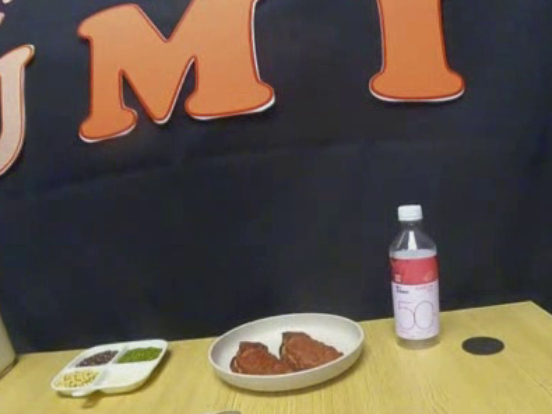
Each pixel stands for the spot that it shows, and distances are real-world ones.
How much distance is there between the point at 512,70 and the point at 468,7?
0.153 meters

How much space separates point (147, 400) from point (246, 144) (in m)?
0.464

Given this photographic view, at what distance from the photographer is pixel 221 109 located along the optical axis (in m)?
0.746

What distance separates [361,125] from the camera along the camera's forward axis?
2.350ft

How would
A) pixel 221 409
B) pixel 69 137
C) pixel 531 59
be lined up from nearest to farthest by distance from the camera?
pixel 221 409
pixel 531 59
pixel 69 137

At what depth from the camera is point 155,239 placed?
2.513 feet

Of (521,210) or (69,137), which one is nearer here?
(521,210)

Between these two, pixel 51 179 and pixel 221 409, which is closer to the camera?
pixel 221 409

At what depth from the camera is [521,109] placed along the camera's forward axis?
0.680 m

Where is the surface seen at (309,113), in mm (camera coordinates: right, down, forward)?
(48, -173, 726)

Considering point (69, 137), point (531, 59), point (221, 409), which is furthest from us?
point (69, 137)

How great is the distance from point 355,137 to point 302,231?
0.192 meters

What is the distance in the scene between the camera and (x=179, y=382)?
1.695 ft

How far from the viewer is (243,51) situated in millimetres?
737

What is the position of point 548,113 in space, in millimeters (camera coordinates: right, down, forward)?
(442, -211, 672)

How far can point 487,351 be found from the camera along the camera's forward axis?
468 millimetres

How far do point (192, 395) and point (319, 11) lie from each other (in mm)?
691

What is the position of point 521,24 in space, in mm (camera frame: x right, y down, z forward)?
(399, -406, 674)

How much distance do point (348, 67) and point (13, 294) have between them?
30.86 inches

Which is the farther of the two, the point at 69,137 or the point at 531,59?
the point at 69,137

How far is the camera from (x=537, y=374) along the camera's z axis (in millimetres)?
385

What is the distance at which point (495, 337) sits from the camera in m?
0.505

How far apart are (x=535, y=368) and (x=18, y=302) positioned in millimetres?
908
